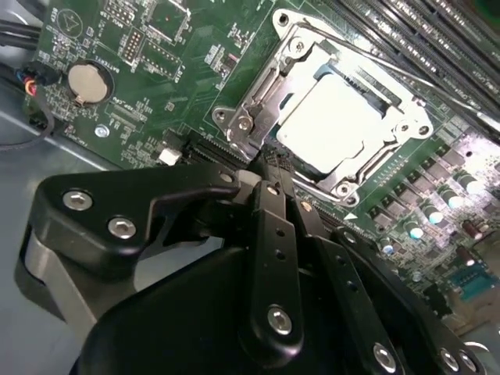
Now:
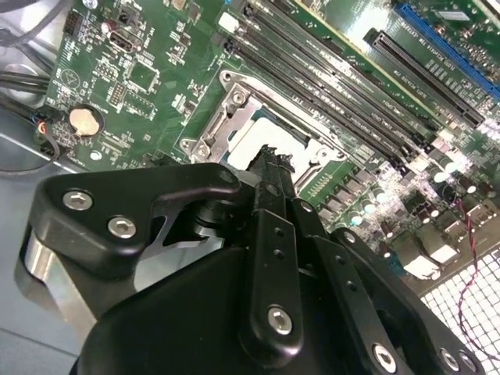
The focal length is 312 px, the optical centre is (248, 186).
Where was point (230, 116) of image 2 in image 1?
[284, 74]
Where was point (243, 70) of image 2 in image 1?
[305, 10]
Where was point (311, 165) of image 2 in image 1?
[385, 143]
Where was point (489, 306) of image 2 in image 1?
out of view
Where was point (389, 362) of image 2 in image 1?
on the gripper
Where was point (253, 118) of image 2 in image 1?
[316, 76]
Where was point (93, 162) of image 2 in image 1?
[98, 139]
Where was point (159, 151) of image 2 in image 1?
[185, 126]
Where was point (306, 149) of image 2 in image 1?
[383, 120]
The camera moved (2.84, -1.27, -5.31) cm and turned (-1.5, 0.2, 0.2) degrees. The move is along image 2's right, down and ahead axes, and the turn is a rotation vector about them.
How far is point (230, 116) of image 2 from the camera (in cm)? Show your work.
Same point in image 1: (284, 74)
Lens distortion: small
Without the rotation = (284, 74) rotated by (1.5, -0.2, -0.2) degrees = (283, 65)
Disparity in x = 283 - 230 = 53 px
Pixels from centre = 283 - 248 = 35 px
Depth = (focal length * move right - pixels from centre * move ahead) / disparity = (312 * 2.84 - 35 * (-5.31)) / 53 = (886.08 - (-185.85)) / 53 = 1071.93 / 53 = 20.2 cm
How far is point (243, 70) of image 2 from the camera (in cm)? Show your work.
Same point in image 1: (305, 10)
Lens distortion: small
Without the rotation = (305, 10) rotated by (1.5, -0.2, -0.2) degrees = (304, -1)
Disparity in y = -1 - 70 = -71 px
Pixels from centre = -1 - 186 = -187 px
Depth = (focal length * move down - pixels from centre * move ahead) / disparity = (312 * (-1.27) - (-187) * (-5.31)) / (-71) = (-396.24 - 992.97) / (-71) = -1389.21 / (-71) = 19.6 cm
